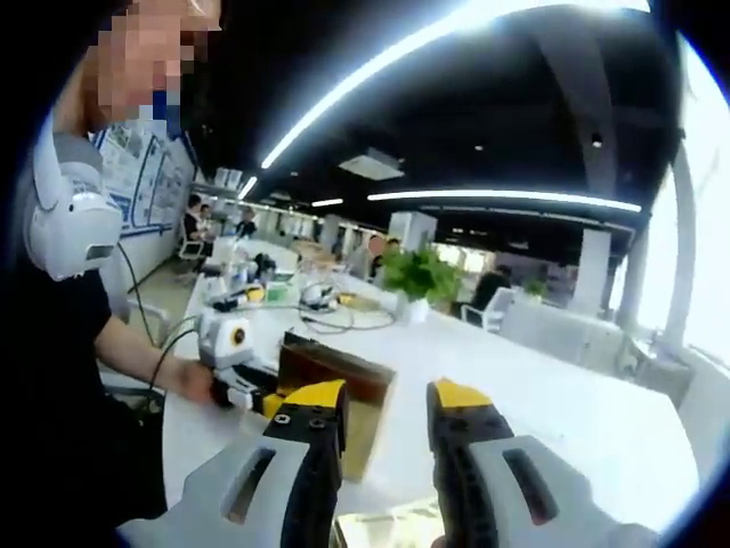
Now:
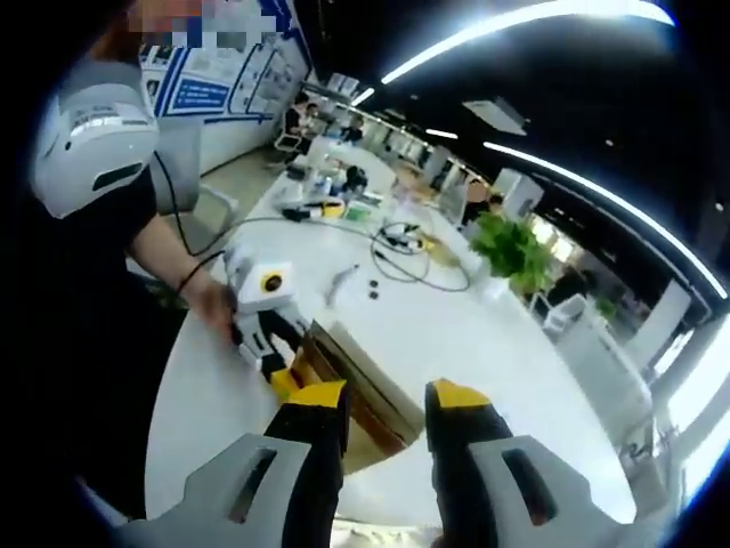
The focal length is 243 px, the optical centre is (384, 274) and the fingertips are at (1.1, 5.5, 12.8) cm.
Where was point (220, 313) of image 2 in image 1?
[199, 379]
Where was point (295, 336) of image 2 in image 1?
[268, 377]
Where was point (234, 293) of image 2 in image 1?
[209, 353]
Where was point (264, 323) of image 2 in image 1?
[240, 373]
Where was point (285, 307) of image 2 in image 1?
[251, 360]
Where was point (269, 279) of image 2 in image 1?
[236, 331]
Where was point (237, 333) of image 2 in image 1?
[221, 386]
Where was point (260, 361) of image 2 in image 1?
[249, 396]
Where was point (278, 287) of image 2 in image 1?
[243, 339]
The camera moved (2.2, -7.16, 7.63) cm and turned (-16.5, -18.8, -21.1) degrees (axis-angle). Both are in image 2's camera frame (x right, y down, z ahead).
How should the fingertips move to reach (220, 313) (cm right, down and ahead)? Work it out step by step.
Match in image 1: (199, 379)
Lens distortion: too large to triangulate
Depth by eye ≈ 25.5 cm
Right of the camera ≈ -20.8 cm
Down from the camera ≈ 5.0 cm
Offset = (right, down, depth) - fingertips = (-20.8, 5.0, 25.5) - (1.1, 5.5, 12.8) = (-21.9, -0.5, 12.7) cm
Between the fingers? no
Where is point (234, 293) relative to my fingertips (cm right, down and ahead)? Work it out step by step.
Match in image 1: (209, 353)
Lens distortion: too large to triangulate
Depth by eye ≈ 24.9 cm
Right of the camera ≈ -17.9 cm
Down from the camera ≈ 2.3 cm
Offset = (right, down, depth) - fingertips = (-17.9, 2.3, 24.9) - (1.1, 5.5, 12.8) = (-19.0, -3.2, 12.1) cm
Between the fingers? no
